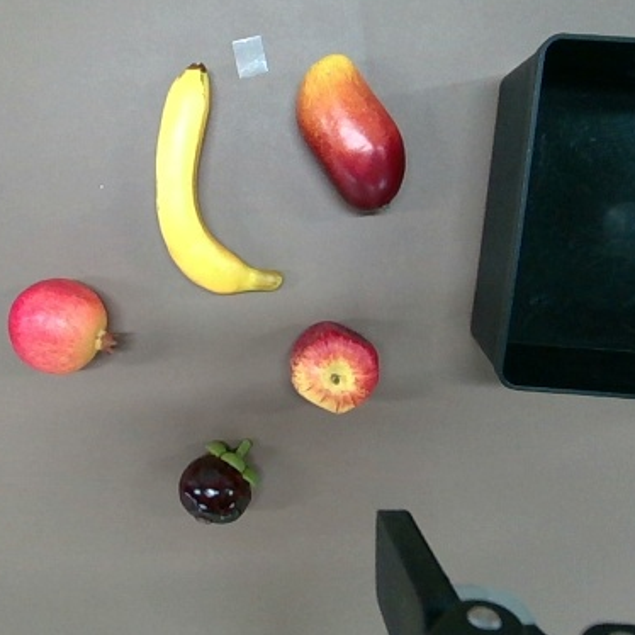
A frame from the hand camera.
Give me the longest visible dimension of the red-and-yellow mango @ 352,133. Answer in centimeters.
11.8

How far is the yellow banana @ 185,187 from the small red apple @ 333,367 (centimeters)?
18.3

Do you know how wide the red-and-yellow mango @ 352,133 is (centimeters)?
6.3

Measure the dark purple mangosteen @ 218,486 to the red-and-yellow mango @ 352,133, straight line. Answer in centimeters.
29.9

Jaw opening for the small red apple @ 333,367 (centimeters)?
7.1

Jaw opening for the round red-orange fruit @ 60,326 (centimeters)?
7.9

